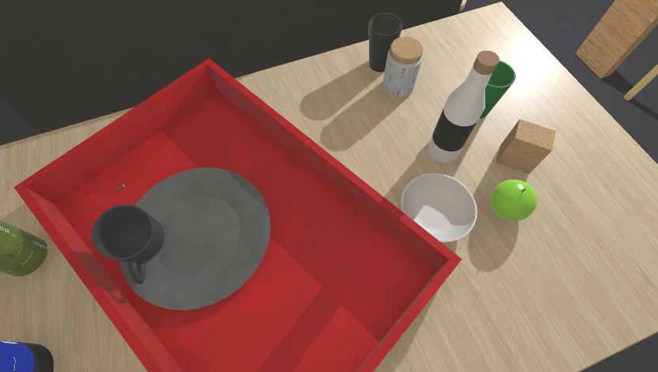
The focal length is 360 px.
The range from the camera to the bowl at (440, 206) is 643 millimetres.
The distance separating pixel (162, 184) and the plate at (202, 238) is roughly 133 millimetres.
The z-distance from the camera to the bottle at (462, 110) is 561 millimetres.
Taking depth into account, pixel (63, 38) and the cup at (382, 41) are 649 millimetres apart.
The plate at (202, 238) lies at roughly 615 millimetres from the camera.
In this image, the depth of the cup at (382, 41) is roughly 715 millimetres.
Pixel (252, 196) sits 641 millimetres from the camera.
